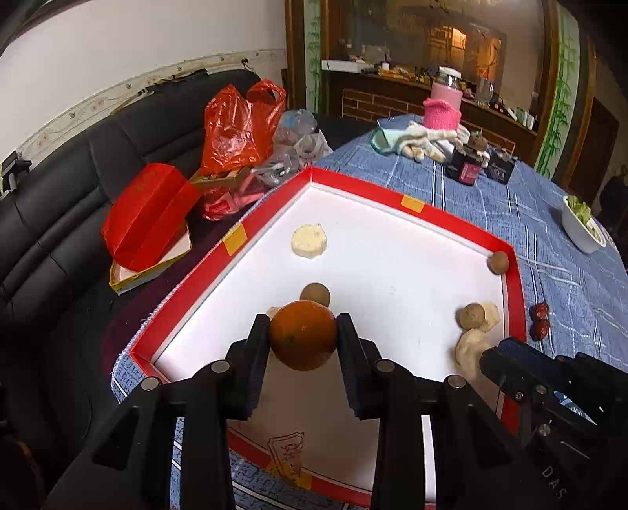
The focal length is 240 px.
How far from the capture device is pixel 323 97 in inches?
48.01

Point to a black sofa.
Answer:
(71,188)

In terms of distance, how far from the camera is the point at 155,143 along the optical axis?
29.90 inches

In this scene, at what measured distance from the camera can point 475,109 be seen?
2.490 feet

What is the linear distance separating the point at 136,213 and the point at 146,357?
1.861 feet

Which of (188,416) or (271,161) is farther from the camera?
(271,161)

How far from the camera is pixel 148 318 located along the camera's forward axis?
0.558ft

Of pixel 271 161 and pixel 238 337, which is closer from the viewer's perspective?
pixel 238 337

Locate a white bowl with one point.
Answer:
[581,228]

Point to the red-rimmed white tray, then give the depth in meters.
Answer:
(393, 200), 0.248 meters

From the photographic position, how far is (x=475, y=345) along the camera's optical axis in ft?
0.447

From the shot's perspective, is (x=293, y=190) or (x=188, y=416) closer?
(x=188, y=416)

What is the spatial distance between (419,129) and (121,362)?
1.691ft

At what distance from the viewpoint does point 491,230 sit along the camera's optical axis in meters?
0.252

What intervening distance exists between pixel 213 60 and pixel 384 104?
0.976m

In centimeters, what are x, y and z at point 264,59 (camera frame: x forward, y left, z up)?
(121.4, 25.5, 133.2)

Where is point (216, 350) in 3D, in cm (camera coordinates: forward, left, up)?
(15.3, 6.0, -6.6)

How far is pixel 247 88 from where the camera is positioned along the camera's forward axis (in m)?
1.008

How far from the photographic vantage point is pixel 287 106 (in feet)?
4.780

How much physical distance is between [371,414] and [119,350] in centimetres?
19.6
